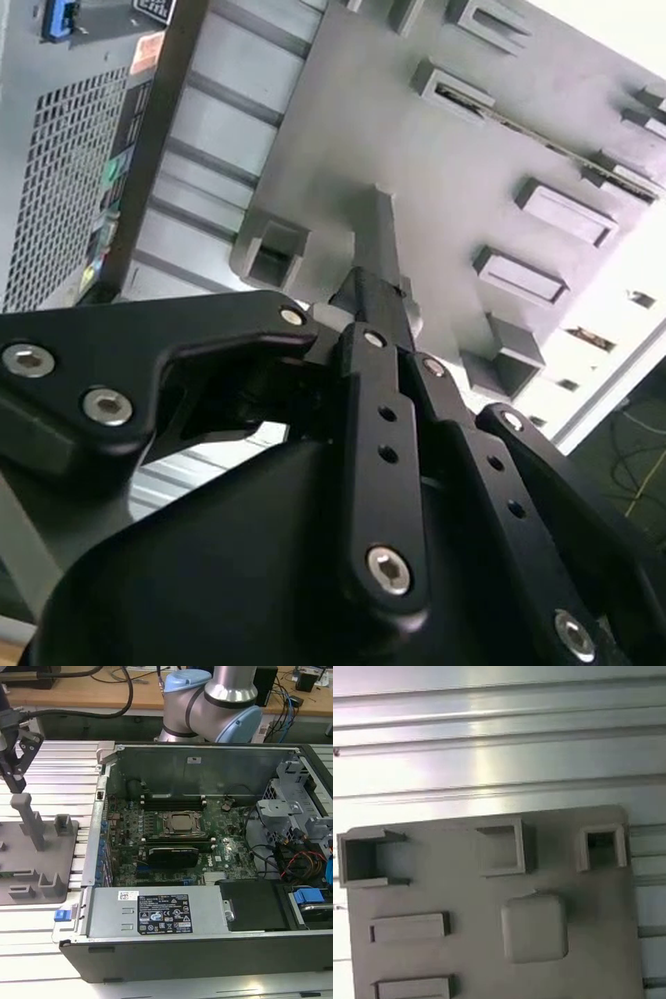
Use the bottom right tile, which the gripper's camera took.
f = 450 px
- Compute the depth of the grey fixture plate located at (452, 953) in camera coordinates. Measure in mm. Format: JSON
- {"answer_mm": 344}
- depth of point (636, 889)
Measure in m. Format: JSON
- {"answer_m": 0.34}
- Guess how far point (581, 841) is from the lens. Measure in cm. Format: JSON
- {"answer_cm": 30}
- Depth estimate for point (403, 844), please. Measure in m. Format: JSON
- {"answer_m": 0.36}
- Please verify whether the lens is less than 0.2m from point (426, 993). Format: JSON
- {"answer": false}
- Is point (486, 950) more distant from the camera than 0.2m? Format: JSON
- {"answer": true}
